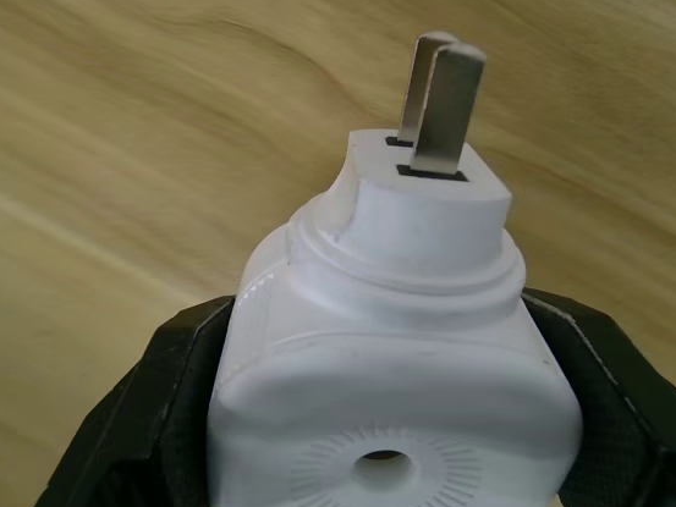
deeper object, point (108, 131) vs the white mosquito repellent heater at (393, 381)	Point (108, 131).
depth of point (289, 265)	74 millimetres.
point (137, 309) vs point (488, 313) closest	Point (488, 313).
